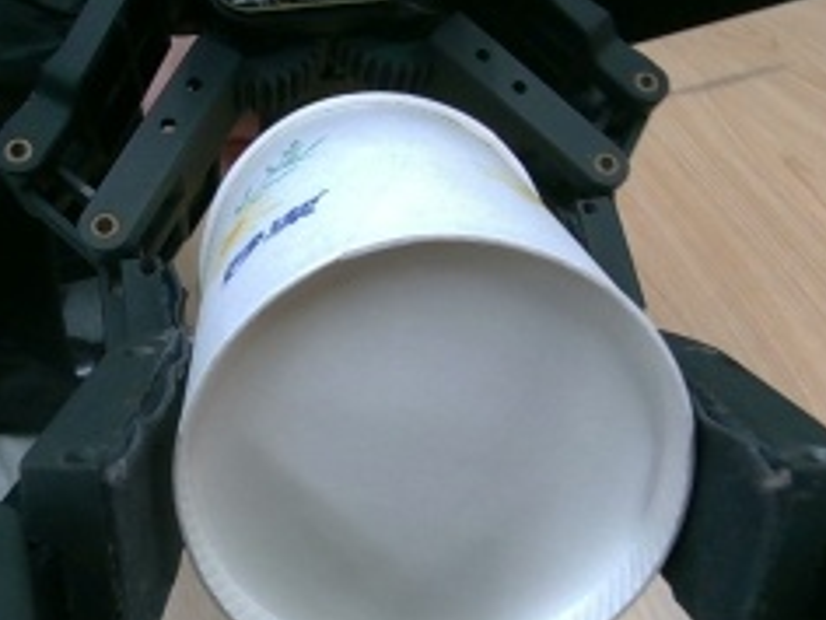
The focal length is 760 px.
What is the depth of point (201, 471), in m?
0.076
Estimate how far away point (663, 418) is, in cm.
7.6
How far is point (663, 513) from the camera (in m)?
0.079
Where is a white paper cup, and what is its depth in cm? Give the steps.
Position in the image: (435, 439)
Edge pixels: (193, 369), (690, 430)
Span in pixels = √((690 - 193)² + (430 - 369)²) = 501 px
Physical span ≈ 5.0 cm
Depth = focal length · physical span / span in pixels = 760 · 5.0 / 501 = 7.6 cm
